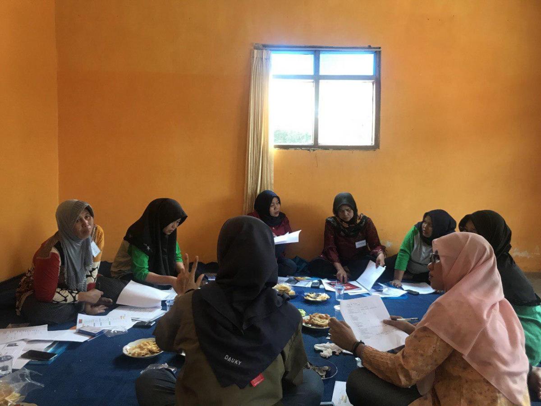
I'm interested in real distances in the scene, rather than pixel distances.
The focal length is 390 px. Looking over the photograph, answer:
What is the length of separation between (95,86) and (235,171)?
1829mm

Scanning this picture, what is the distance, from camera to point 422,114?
4461 millimetres

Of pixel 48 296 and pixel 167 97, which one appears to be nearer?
pixel 48 296

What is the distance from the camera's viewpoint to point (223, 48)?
440 centimetres

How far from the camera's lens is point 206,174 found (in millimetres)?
4492

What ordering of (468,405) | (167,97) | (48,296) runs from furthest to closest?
1. (167,97)
2. (48,296)
3. (468,405)

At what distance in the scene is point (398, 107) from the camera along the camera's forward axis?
4461 mm

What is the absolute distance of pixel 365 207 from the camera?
4.52 meters

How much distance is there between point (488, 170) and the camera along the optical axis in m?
4.48

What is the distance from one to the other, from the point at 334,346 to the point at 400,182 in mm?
2796

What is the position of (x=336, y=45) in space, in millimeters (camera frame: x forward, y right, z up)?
(4398, 742, 1776)

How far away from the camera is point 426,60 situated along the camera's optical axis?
4406 millimetres

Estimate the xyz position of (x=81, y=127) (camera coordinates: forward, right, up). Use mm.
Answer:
(4398, -2133, 854)

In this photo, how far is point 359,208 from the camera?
4.52 metres

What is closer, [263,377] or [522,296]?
[263,377]

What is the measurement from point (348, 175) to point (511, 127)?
1920mm

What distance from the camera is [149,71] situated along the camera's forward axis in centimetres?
439

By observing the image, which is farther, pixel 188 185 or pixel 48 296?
pixel 188 185

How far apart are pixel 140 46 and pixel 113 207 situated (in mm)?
1840

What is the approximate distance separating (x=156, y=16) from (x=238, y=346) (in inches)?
165

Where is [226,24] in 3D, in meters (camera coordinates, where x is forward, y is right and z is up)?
(4.38, -0.49, 2.01)

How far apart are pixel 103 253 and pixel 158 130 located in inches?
61.1

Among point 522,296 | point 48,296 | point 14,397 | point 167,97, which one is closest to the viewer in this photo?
point 14,397
